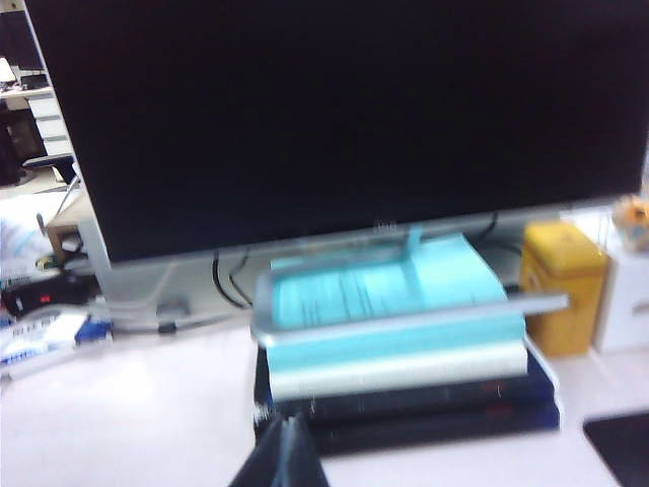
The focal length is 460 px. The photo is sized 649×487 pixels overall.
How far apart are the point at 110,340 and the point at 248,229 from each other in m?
0.313

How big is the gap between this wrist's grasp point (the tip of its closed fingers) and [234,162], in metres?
0.340

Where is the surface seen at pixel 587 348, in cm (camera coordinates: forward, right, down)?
(53.2, 29.5, 12.2)

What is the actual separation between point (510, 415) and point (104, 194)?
425 millimetres

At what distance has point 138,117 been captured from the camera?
0.385m

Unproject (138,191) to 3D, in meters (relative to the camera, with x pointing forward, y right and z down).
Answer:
(0.412, -0.171, -0.045)

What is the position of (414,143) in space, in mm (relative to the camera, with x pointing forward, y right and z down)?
(420, 76, -90)

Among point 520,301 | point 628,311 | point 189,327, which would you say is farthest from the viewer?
point 189,327

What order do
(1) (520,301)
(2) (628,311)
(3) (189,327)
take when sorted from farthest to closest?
(3) (189,327) → (2) (628,311) → (1) (520,301)

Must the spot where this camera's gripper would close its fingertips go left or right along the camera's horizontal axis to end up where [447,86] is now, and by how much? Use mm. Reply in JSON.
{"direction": "right", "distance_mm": 111}

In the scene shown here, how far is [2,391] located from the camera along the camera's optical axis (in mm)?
566

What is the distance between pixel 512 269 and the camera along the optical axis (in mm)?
633

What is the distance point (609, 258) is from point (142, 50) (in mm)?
485

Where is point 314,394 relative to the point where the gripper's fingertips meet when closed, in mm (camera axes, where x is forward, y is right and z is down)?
(352, -6, 110)

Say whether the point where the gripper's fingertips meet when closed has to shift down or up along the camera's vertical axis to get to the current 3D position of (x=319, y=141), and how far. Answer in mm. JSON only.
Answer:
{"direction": "up", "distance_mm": 126}

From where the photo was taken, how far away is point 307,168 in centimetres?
41.9

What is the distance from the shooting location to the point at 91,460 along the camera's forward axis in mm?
464

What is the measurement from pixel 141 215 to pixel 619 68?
1.474 feet

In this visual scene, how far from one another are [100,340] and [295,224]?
352 mm

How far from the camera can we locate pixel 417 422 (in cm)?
43.8

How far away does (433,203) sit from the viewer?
450 mm

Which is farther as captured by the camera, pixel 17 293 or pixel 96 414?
pixel 17 293

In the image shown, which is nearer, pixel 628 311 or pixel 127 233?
pixel 127 233

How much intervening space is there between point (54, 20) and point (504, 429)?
0.518 meters

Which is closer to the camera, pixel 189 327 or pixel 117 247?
pixel 117 247

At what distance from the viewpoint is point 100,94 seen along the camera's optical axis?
37.5cm

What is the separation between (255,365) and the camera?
0.569 m
